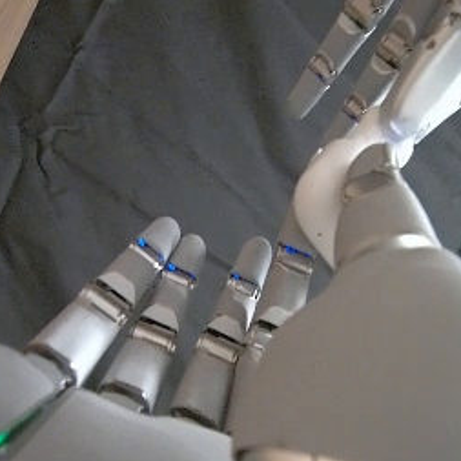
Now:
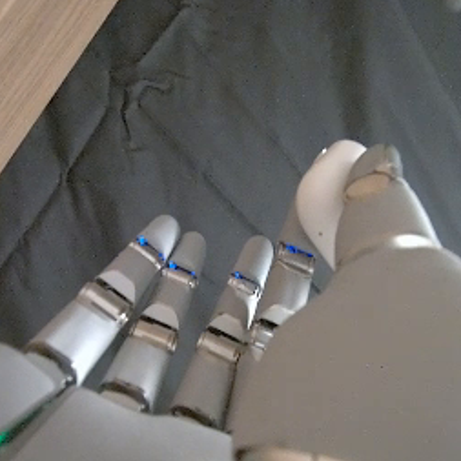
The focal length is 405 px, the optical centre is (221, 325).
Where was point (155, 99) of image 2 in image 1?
[69, 141]
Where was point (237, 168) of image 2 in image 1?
[162, 190]
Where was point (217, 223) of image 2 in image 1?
hidden
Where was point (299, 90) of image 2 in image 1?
[208, 104]
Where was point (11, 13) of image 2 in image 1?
out of view
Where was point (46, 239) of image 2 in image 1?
out of view
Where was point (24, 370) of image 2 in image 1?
on the gripper
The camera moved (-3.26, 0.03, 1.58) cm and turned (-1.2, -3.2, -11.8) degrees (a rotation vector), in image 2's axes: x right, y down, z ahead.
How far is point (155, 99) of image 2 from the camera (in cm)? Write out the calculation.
Match in image 1: (69, 141)
Lens distortion: small, but non-square pixels can throw off triangulation
Depth by eye ≈ 48.1 cm
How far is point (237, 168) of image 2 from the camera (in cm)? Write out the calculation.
Match in image 1: (162, 190)
Lens distortion: small, but non-square pixels can throw off triangulation
Depth by eye ≈ 52.8 cm
